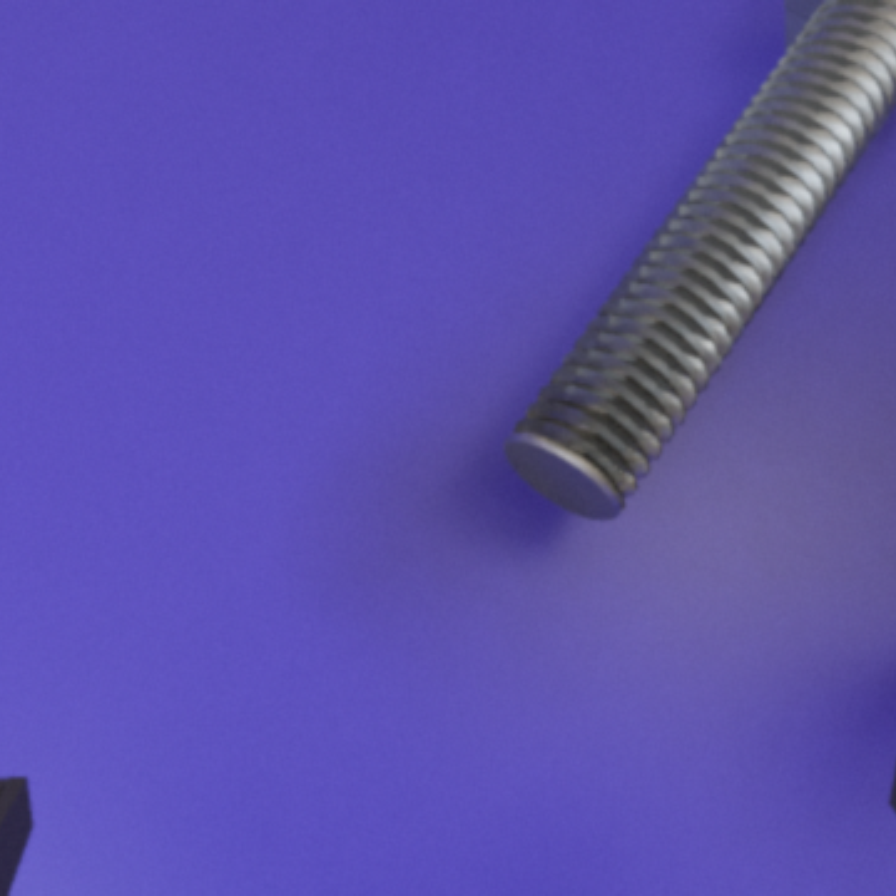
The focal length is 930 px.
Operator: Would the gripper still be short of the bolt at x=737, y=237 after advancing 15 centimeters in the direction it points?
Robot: nope
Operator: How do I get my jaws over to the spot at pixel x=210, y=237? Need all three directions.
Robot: 3.2 centimeters to the left / 4.6 centimeters up / 8.9 centimeters forward
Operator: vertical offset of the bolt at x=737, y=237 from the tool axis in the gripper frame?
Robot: 4.8 centimeters up
